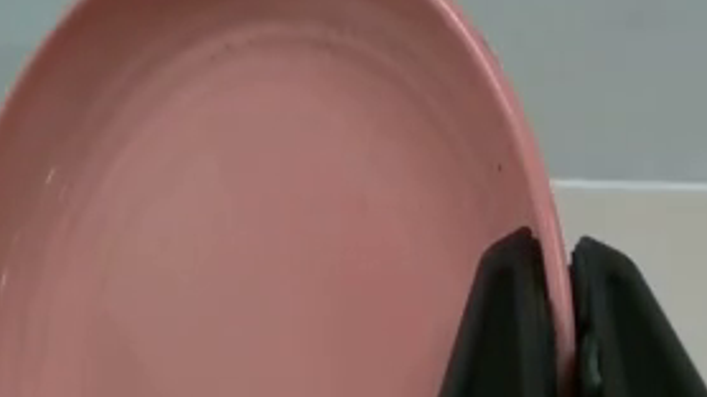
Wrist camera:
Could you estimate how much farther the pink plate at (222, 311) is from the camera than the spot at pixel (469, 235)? by 3.6 centimetres
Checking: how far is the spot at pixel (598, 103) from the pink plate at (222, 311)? Estimated: 56.7 centimetres.
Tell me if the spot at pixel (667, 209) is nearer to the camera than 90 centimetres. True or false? True.
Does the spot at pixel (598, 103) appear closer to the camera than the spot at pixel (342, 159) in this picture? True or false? False.
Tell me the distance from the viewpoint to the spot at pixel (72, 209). Roughly 19.6 centimetres.
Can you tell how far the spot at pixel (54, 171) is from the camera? Close to 19.6 centimetres.
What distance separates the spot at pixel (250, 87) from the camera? About 17.4 centimetres.
